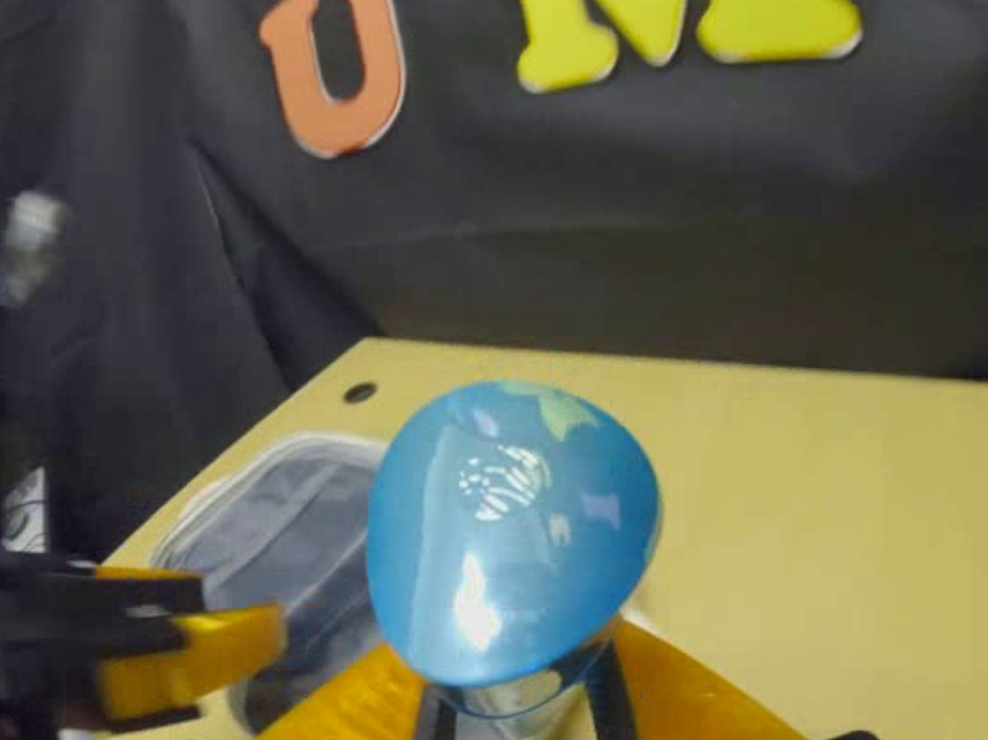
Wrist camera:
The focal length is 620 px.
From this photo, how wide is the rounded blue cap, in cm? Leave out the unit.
4.5

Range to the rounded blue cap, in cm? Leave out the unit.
8.8

